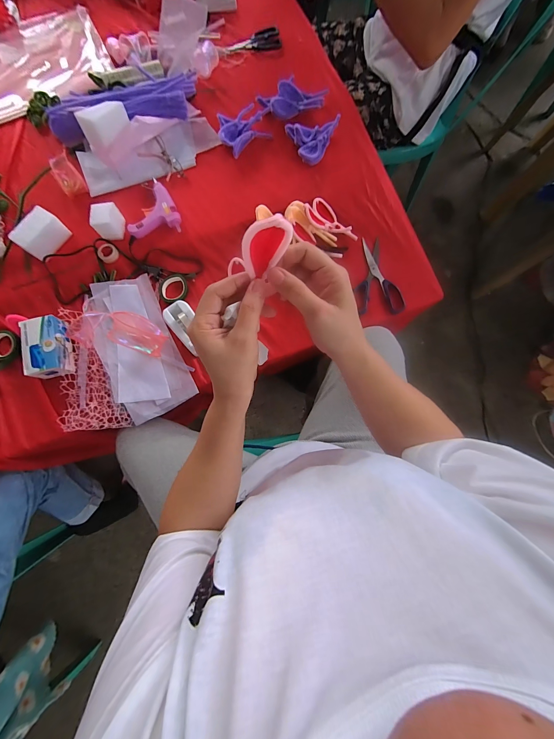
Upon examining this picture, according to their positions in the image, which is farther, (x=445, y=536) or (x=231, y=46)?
(x=231, y=46)

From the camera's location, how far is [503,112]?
168.6cm

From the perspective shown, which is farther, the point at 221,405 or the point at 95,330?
the point at 95,330

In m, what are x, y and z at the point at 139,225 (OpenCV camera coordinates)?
(-0.284, -0.296, 0.567)

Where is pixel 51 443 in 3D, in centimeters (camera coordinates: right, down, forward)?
(-41.9, 13.7, 50.9)

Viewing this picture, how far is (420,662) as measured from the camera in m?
0.136

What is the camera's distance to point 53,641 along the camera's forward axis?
2.236ft

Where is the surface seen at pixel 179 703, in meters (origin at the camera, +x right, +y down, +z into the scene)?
(-0.052, 0.176, 0.145)

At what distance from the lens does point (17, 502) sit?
1.822 feet

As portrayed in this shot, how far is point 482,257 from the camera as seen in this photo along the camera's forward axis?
1.206 meters

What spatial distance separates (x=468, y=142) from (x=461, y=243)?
55.2 centimetres

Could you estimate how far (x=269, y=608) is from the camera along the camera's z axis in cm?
17.9

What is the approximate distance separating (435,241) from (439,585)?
1340mm

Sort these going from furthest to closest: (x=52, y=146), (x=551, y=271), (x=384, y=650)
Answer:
(x=551, y=271) > (x=52, y=146) > (x=384, y=650)

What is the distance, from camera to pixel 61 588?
0.920m

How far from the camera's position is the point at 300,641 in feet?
0.522

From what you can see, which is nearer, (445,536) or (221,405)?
(445,536)

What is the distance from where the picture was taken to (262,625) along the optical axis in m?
0.170

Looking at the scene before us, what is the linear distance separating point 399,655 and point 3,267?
2.743 ft

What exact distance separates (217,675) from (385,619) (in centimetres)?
10.0

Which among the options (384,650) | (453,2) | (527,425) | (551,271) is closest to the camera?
(384,650)

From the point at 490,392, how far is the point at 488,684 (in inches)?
46.11
